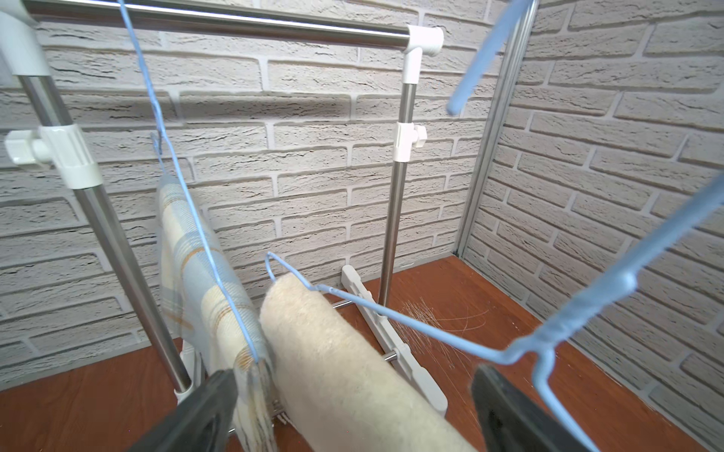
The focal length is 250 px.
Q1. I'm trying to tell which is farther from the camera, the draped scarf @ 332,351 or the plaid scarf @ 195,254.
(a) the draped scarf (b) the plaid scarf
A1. (b) the plaid scarf

